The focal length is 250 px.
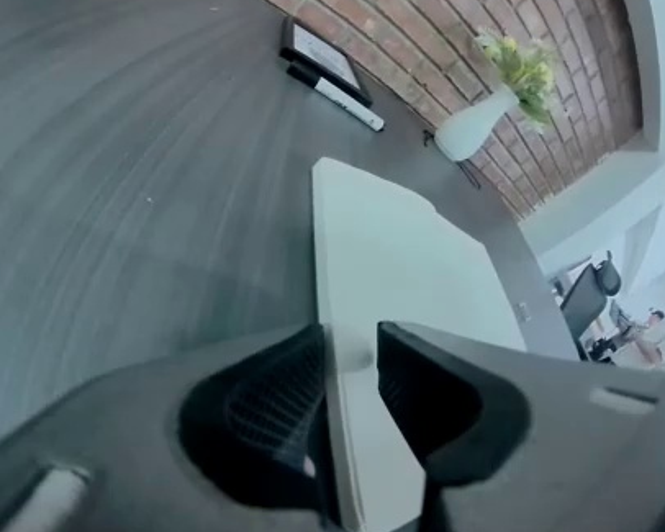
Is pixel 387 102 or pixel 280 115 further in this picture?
pixel 387 102

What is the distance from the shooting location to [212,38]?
163mm

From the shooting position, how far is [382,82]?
462 mm

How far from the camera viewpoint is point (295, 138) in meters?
0.175

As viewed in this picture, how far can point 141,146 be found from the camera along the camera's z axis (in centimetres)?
9.7

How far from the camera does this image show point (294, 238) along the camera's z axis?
0.135 meters

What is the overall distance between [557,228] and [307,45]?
1.147 m

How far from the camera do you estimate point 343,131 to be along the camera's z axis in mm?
229

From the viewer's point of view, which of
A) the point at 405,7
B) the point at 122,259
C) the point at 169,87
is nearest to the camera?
the point at 122,259

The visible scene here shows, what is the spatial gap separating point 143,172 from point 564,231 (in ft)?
4.129

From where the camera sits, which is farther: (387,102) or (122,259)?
(387,102)

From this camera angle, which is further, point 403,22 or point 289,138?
point 403,22

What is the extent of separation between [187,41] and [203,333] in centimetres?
22.9

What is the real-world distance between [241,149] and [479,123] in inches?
20.23

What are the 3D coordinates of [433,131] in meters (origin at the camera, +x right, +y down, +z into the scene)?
(0.256, -0.333, 0.533)

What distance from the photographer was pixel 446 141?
462 mm

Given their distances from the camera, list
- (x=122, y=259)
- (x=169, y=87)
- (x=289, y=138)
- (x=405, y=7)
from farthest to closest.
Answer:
(x=405, y=7)
(x=289, y=138)
(x=169, y=87)
(x=122, y=259)

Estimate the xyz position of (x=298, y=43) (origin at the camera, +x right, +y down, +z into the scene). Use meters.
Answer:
(-0.054, -0.306, 0.257)

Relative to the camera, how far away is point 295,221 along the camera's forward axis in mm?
140

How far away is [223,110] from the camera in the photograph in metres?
0.140

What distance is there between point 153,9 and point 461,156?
0.589m

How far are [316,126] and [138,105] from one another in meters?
0.146

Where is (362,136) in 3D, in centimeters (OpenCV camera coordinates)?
(3.4, -14.6, 25.4)
